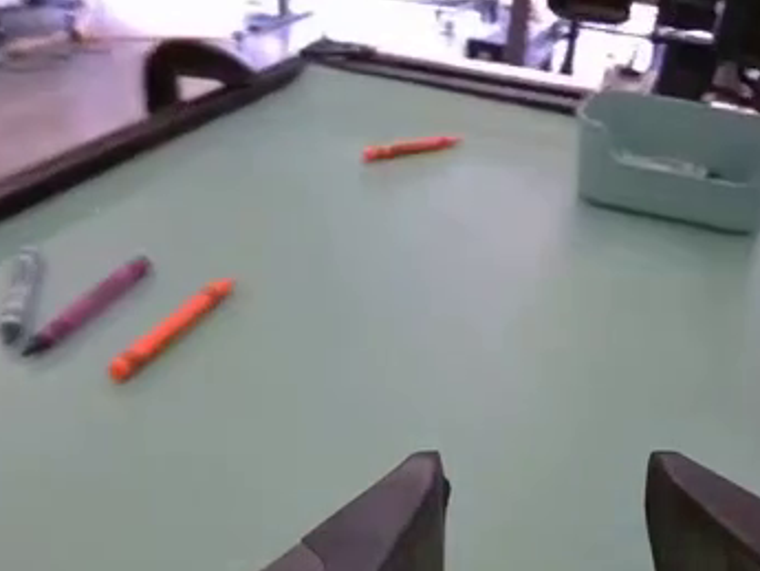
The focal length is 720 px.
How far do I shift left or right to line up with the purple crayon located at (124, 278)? Estimate: 18.3 cm left.
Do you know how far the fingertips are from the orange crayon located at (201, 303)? It's 26.8 cm.
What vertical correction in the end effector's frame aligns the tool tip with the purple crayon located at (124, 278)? Move the gripper 2.3 cm down.
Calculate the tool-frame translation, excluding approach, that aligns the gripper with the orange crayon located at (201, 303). Go 14.1 cm left and 3.2 cm down.
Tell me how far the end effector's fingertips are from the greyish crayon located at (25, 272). It's 32.9 cm.
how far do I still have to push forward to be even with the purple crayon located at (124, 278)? 24.0 cm forward.
